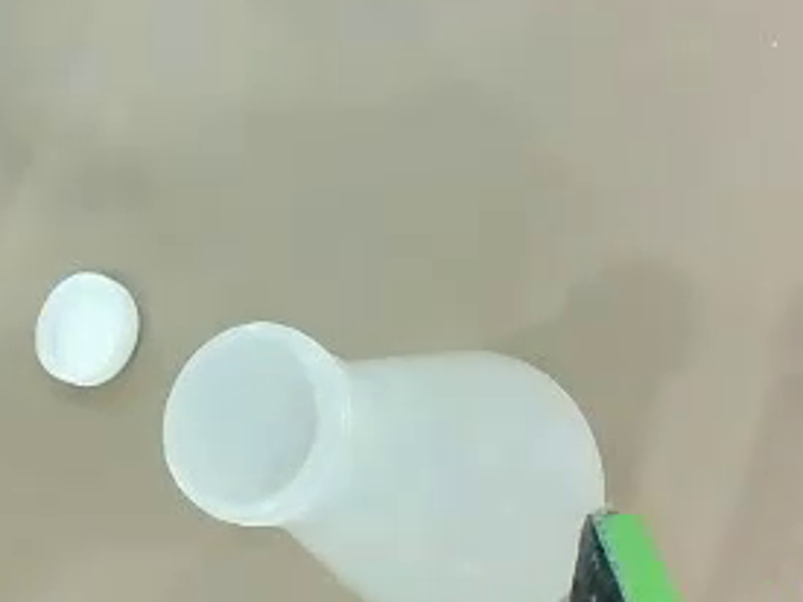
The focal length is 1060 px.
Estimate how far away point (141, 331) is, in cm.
48.0
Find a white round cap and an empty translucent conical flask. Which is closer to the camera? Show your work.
White round cap: pixel (89, 325), depth ≈ 48.5 cm
Empty translucent conical flask: pixel (392, 463), depth ≈ 24.3 cm
Comparison: 24.3 < 48.5
Closer: empty translucent conical flask
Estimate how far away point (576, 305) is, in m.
0.38
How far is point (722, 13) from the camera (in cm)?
38.3
